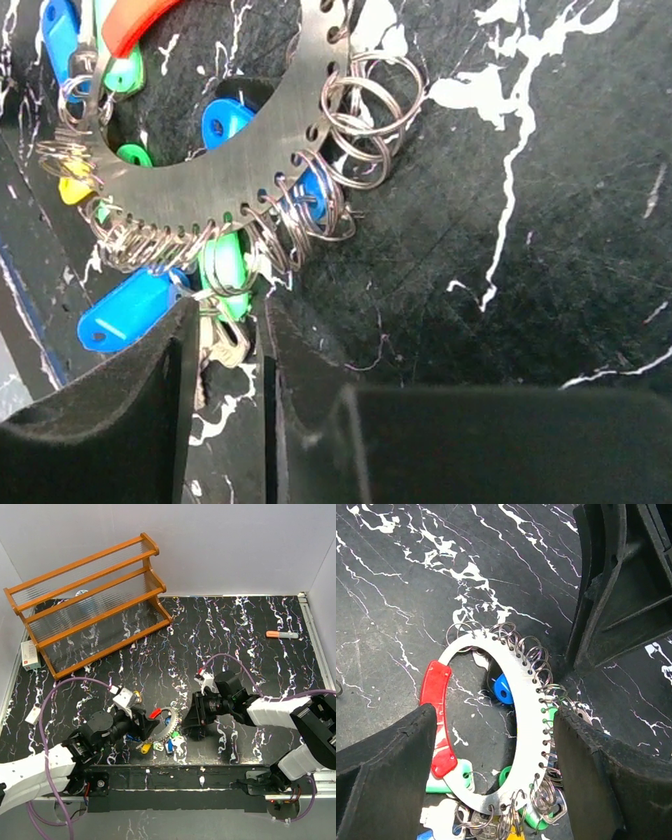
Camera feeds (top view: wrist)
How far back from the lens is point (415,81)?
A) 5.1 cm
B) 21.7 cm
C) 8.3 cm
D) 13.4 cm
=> D)
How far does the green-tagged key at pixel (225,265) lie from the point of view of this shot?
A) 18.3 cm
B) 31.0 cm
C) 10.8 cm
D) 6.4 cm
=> A)
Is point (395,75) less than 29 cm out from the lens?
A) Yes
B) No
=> A)
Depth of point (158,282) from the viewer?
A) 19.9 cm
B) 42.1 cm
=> A)
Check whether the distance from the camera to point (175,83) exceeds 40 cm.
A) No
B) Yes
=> A)
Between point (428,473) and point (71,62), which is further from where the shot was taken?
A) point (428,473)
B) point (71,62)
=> B)
